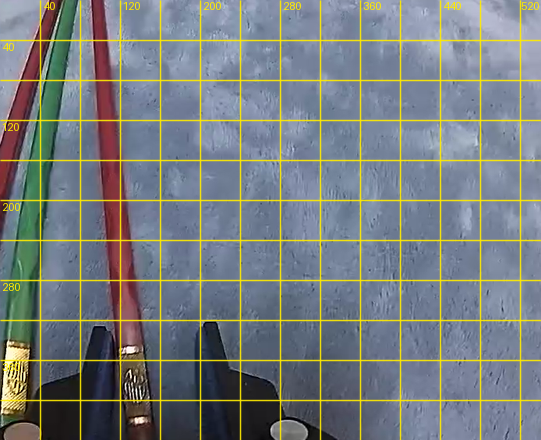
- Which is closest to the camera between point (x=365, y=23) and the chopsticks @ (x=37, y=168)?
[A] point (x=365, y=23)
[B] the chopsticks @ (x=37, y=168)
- [B]
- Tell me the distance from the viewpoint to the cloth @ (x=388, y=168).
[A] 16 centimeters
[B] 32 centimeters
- [A]
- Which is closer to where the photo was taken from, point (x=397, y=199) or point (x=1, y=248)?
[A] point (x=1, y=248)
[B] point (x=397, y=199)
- [A]
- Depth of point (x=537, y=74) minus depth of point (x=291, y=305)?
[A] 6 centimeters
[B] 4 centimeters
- [A]
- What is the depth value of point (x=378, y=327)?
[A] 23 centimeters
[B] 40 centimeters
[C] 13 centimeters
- [C]
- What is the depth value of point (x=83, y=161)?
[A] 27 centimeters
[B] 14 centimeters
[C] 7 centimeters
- [B]
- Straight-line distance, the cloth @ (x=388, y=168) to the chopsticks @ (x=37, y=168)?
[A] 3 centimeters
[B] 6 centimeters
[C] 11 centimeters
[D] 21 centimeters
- [C]
